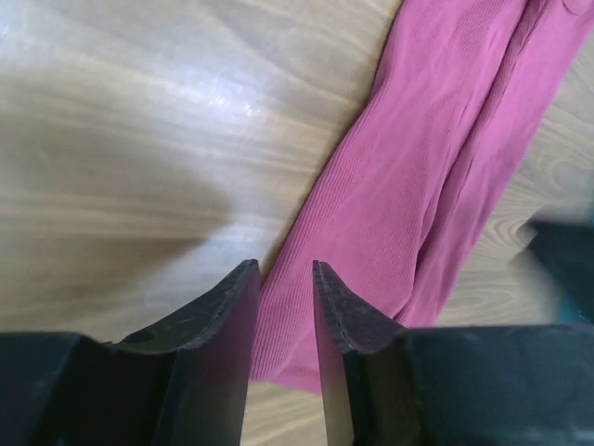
As for point (x=170, y=331) and point (x=35, y=267), the farther away is point (x=35, y=267).
The camera sees point (x=520, y=297) at a depth of 418 mm.
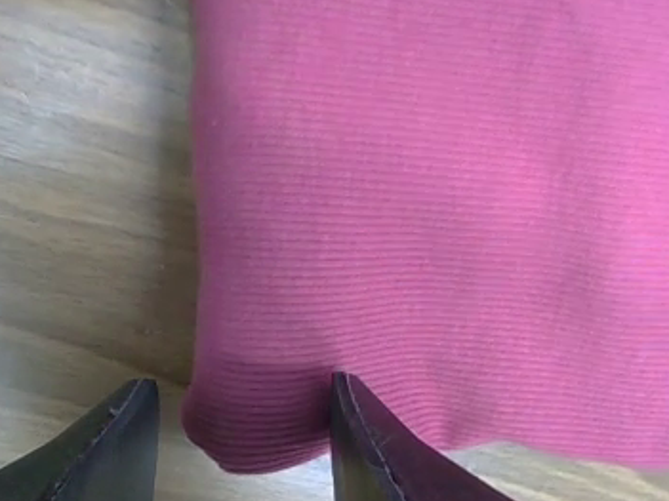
As for point (x=353, y=460) and point (x=357, y=343), the farther away is point (x=357, y=343).
The camera sees point (x=244, y=214) at a depth of 149 mm.
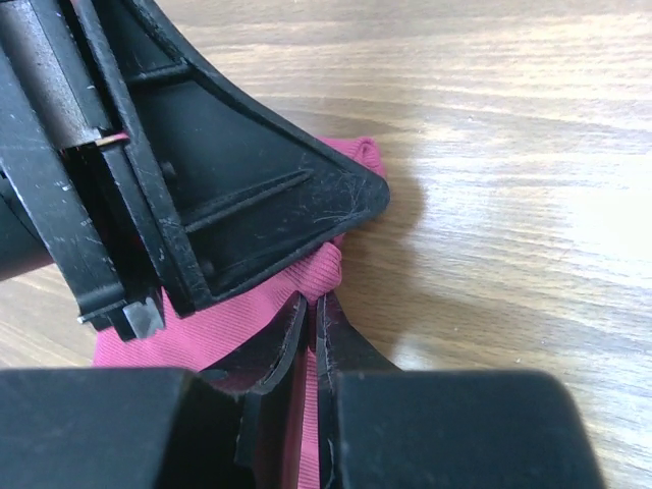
As for point (x=391, y=188) and point (x=189, y=194), the farther away is point (x=391, y=188).
The camera sees point (x=544, y=283) at a depth of 155 mm.
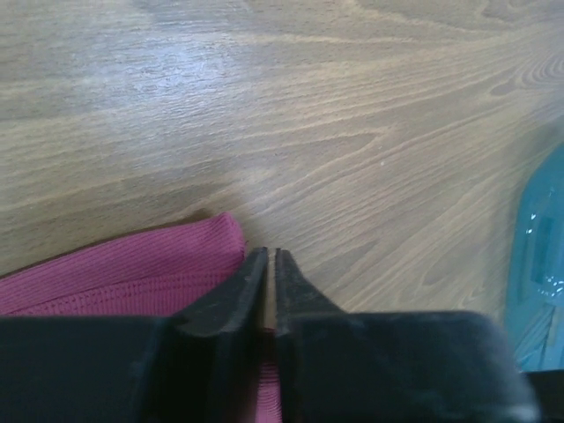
As for point (x=132, y=220) and point (x=3, y=159), the farther away is point (x=132, y=220).
The camera sees point (x=512, y=213) at a depth of 382 mm.
